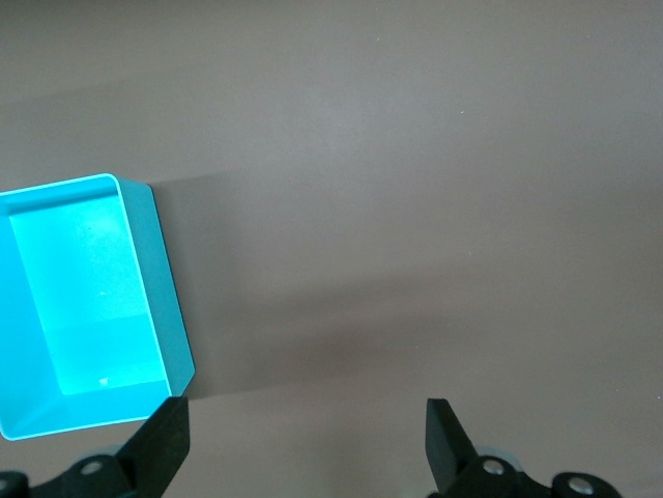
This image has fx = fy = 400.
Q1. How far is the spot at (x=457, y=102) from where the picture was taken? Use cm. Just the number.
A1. 54

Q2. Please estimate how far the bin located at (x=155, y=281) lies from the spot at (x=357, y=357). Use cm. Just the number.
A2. 31

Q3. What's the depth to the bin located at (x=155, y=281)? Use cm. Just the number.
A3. 53

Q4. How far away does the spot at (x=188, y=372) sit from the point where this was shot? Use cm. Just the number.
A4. 59

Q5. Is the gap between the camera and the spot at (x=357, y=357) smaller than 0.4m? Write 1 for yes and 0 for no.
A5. 0

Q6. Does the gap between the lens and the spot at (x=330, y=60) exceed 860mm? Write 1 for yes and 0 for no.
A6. 0

